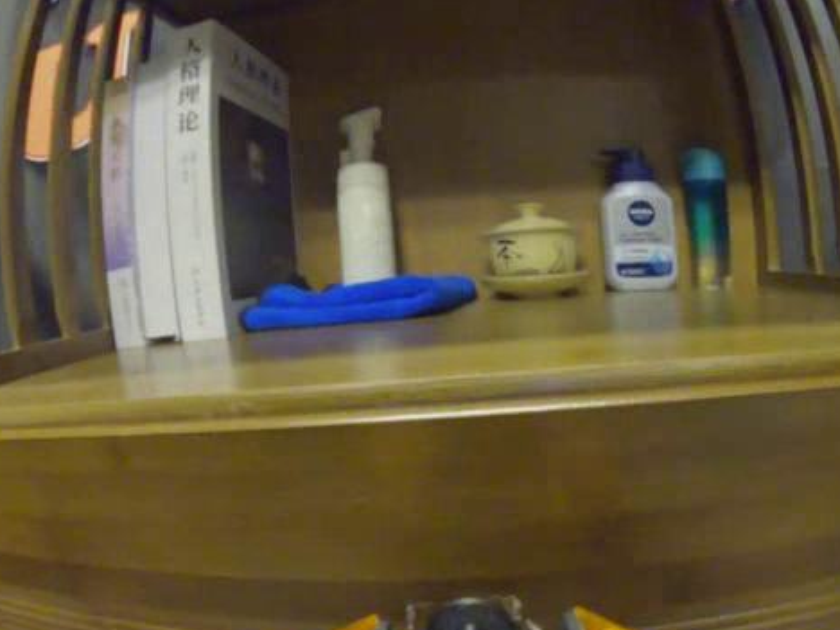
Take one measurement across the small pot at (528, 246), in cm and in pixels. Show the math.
Real size ≈ 6.8 cm
Edges: (487, 242), (577, 236)
Apparent size = √((577 − 487)² + (242 − 236)²) = 90 px
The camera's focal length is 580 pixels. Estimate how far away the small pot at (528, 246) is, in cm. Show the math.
Distance = focal length × real size ÷ apparent size = 580 × 6.8 ÷ 90 = 43.8 cm
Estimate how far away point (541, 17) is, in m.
0.423
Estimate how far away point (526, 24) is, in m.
0.425
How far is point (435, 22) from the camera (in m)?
0.426
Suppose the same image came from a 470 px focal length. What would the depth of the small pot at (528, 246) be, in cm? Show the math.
Distance = focal length × real size ÷ apparent size = 470 × 6.8 ÷ 90 = 35.5 cm
